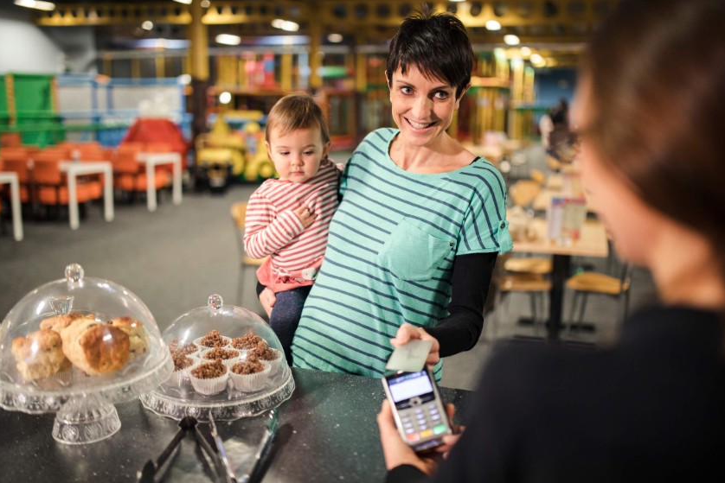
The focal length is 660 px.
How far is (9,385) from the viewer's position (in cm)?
129

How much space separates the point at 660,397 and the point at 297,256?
4.93ft

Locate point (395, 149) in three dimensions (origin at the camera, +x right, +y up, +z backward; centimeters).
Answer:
(9, 25, -177)

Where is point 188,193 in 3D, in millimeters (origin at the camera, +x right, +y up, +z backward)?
(-3282, 912, -12488)

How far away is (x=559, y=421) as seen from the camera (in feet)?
1.93

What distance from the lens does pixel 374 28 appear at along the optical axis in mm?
22478

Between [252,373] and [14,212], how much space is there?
7.45 m

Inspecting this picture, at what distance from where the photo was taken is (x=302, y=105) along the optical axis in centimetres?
194

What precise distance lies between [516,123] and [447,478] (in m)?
30.5

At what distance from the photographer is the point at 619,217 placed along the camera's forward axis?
2.05ft

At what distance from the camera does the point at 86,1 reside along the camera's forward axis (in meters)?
18.6

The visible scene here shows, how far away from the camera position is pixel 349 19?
17680 mm

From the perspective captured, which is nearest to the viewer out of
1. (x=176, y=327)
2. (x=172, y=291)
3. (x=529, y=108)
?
(x=176, y=327)

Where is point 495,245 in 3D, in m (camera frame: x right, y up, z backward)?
(0.31, -0.01, -1.55)

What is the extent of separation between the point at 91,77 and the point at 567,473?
660 inches

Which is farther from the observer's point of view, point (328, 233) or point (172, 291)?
point (172, 291)

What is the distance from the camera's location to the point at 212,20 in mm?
18182

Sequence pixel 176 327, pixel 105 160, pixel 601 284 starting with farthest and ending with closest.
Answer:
pixel 105 160 → pixel 601 284 → pixel 176 327

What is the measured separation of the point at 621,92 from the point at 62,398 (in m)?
1.14

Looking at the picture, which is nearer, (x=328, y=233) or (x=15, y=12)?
(x=328, y=233)

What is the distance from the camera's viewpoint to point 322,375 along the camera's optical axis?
1618mm

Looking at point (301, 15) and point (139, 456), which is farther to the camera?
point (301, 15)

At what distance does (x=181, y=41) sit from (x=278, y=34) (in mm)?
3968
